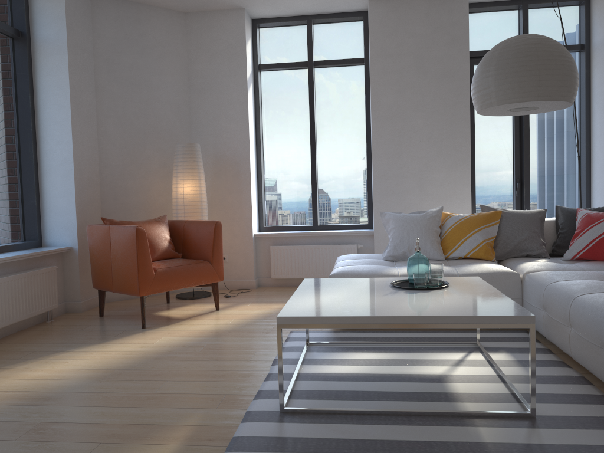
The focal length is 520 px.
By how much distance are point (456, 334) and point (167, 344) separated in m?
1.97

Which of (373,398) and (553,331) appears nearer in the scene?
(373,398)

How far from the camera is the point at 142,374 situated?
2.95 metres

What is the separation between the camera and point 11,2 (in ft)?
15.0

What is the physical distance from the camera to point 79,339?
377 centimetres

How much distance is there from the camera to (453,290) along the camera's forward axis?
2.80m

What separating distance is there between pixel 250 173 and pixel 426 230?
2.16 meters

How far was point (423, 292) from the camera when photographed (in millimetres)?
2775

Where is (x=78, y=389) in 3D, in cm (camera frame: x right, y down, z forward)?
(-117, 85, 274)

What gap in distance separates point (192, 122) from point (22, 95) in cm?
167

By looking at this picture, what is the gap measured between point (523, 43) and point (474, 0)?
297 cm

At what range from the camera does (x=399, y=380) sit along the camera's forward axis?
2692 millimetres

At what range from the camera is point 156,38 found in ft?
17.8

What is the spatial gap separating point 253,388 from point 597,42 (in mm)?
4979

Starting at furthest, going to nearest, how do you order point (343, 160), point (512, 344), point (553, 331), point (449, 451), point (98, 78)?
point (343, 160), point (98, 78), point (512, 344), point (553, 331), point (449, 451)

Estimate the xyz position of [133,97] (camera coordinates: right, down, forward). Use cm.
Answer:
(-170, -131, 529)

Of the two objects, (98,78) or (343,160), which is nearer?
(98,78)

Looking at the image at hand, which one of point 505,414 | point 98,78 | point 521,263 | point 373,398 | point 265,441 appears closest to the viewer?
point 265,441

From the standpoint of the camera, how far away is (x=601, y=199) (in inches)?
209

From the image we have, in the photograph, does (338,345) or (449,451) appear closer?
(449,451)

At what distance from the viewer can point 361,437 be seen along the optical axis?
6.75ft

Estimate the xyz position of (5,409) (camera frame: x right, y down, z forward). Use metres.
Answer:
(-1.42, 0.87, 2.50)

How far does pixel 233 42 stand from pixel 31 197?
2565mm
